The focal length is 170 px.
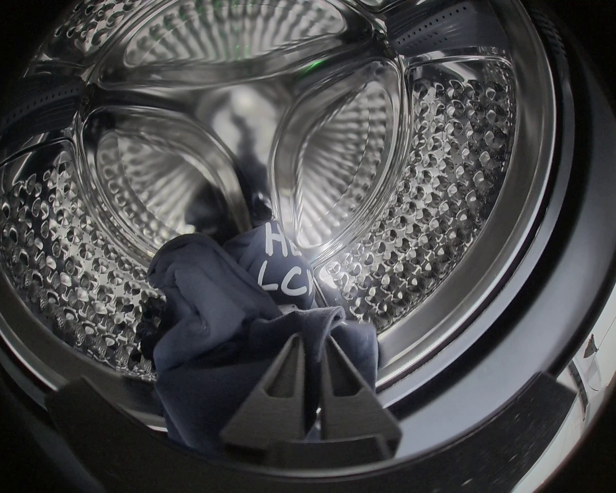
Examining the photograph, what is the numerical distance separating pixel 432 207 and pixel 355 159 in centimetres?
14.2

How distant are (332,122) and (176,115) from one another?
18.9cm

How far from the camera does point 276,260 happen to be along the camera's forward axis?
0.596 ft

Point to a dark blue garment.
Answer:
(212, 301)

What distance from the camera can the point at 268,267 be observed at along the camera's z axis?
7.05 inches

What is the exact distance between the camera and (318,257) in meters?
0.31

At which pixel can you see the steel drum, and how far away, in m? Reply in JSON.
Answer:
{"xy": [449, 160], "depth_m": 0.168}

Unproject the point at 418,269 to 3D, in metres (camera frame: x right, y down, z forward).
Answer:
(0.149, 0.031, 0.200)

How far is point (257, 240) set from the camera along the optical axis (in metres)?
0.17

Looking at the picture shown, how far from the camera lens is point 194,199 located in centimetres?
19.0

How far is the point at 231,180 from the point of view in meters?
0.18

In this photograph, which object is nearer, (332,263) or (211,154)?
(211,154)

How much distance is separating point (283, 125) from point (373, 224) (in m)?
0.22

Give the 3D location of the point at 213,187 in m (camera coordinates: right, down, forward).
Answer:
(-0.118, -0.073, 0.185)

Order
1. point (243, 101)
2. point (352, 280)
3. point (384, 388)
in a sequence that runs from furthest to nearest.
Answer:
point (352, 280)
point (243, 101)
point (384, 388)

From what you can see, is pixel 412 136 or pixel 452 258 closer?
pixel 452 258

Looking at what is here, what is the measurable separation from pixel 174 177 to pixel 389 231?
0.32 m

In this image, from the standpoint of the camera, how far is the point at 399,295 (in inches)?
8.10

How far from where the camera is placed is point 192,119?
0.427 ft
